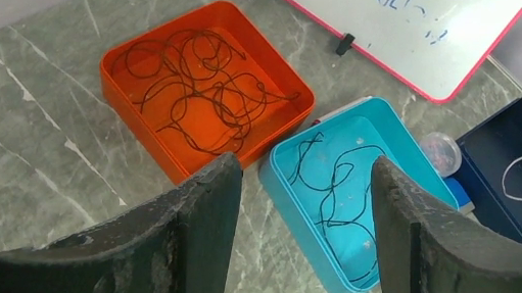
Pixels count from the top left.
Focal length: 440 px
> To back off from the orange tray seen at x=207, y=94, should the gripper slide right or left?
right
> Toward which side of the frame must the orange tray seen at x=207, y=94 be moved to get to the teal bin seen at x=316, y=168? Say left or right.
right
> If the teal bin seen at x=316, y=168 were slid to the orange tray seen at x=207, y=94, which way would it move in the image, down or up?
up
